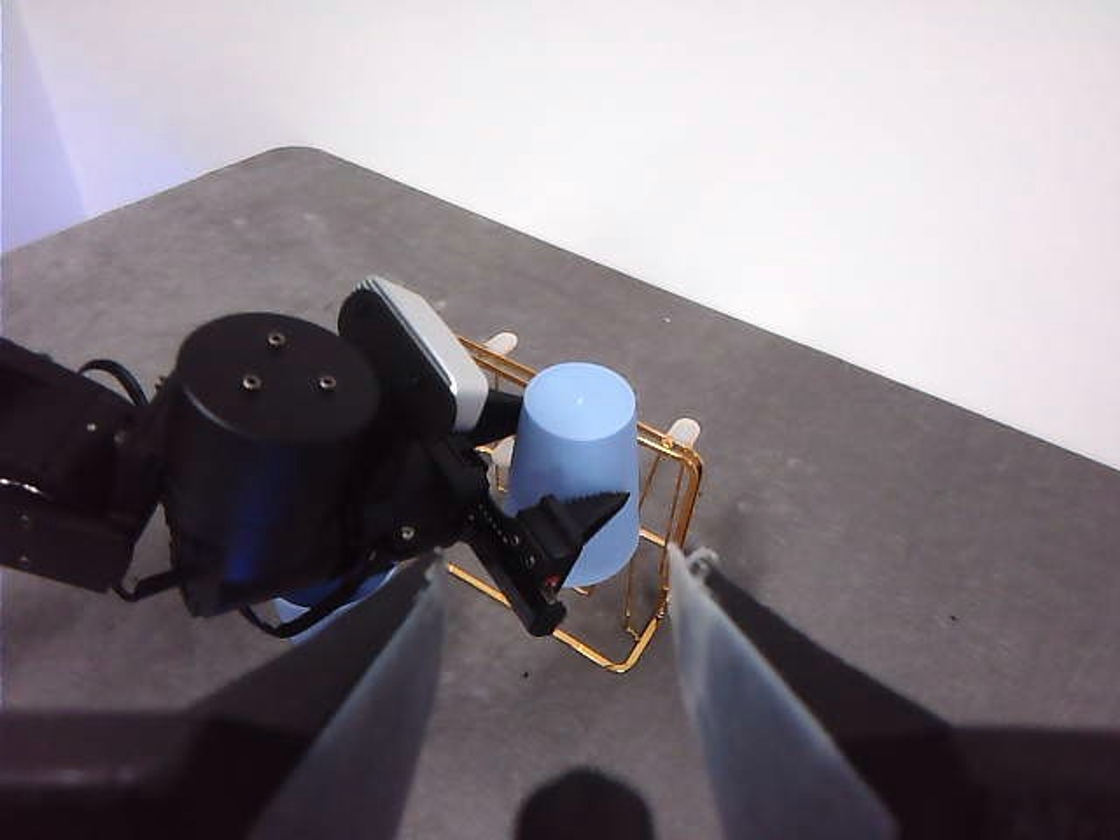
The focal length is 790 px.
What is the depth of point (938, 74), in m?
0.684
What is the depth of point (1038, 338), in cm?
76.4
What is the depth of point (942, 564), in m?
0.672
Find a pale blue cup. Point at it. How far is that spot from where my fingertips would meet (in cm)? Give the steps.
Where the fingertips would meet: pixel (572, 569), depth ≈ 13.4 cm
Pale blue cup: pixel (578, 429), depth ≈ 33.5 cm
Ahead = object depth - fingertip depth = 33.5 - 13.4 = 20.1 cm
Right of the fingertips ≈ 0.2 cm
Down from the fingertips ≈ -2.1 cm
Total distance = sqrt(ahead^2 + right^2 + down^2) = sqrt(20.1^2 + 0.2^2 + (-2.1)^2) = 20.2 cm
